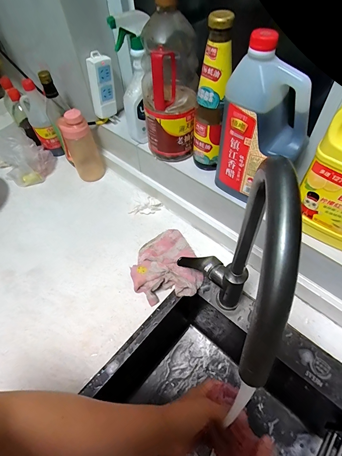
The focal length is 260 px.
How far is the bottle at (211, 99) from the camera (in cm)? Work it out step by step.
Edge pixels: (224, 9), (202, 168)
Real span: about 30.0 cm
Apparent span = sqrt((224 - 202)^2 + (168 - 9)^2) = 161 px
Distance = focal length * real span / apparent span = 260 * 30.0 / 161 = 48.4 cm
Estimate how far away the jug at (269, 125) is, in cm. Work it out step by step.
Edge pixels: (265, 28), (245, 202)
Real span: about 29.0 cm
Apparent span = sqrt((265 - 245)^2 + (202 - 28)^2) = 175 px
Distance = focal length * real span / apparent span = 260 * 29.0 / 175 = 43.1 cm
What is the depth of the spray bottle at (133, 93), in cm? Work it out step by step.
Edge pixels: (134, 10), (132, 139)
Real span: about 28.0 cm
Apparent span = sqrt((134 - 132)^2 + (139 - 10)^2) = 129 px
Distance = focal length * real span / apparent span = 260 * 28.0 / 129 = 56.4 cm
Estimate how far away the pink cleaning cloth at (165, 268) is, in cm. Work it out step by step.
Edge pixels: (166, 230), (190, 296)
Real span: about 15.7 cm
Apparent span = sqrt((190 - 166)^2 + (296 - 230)^2) = 70 px
Distance = focal length * real span / apparent span = 260 * 15.7 / 70 = 58.3 cm
